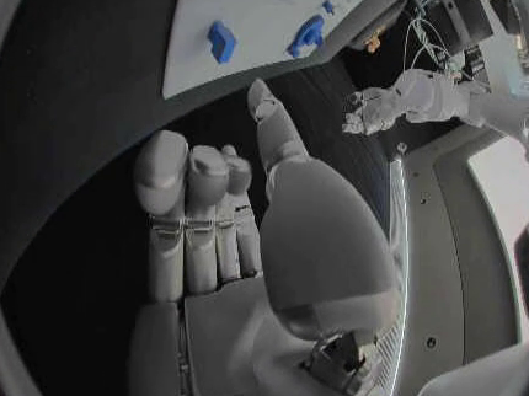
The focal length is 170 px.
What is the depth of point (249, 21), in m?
0.145
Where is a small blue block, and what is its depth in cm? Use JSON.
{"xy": [223, 41], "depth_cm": 11.4}
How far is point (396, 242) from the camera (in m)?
1.647
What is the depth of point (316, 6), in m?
0.195
